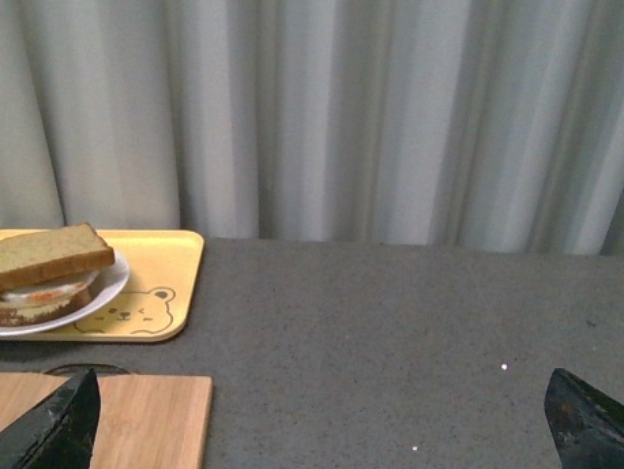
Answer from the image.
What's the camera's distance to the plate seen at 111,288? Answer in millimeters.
552 mm
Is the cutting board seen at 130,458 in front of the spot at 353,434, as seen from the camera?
Yes
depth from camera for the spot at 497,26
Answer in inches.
26.1 in
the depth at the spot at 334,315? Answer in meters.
0.601 m
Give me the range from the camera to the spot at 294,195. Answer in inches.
29.8 in
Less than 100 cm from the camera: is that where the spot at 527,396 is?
Yes
